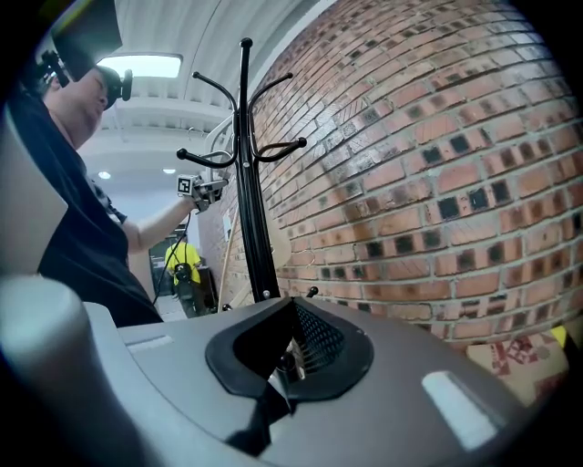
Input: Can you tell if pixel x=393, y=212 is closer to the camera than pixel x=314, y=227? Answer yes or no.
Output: Yes
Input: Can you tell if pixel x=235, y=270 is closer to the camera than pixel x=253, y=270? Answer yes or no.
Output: No
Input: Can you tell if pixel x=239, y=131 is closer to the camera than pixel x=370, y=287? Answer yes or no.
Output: Yes
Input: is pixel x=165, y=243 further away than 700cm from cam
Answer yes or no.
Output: No
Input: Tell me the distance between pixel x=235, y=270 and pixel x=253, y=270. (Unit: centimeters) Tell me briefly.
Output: The distance is about 124.2cm.
